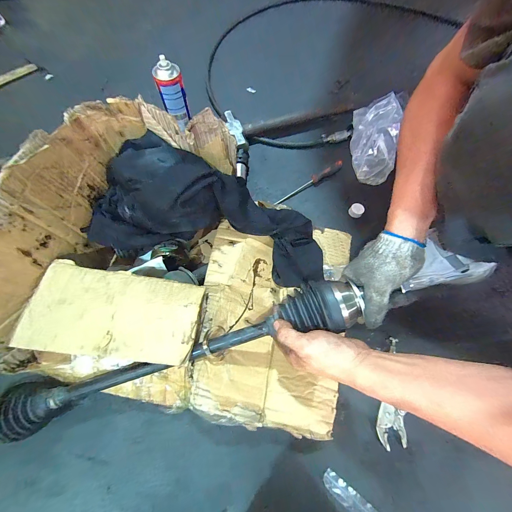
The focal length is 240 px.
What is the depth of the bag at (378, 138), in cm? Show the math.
Endpoints: (391, 91), (373, 185)
Physical span ≈ 23.6 cm
Span in pixels = √((391 - 373)² + (185 - 91)²) = 96 px
Distance from the camera = focal length × physical span / span in pixels = 240 × 23.6 / 96 = 59.0 cm
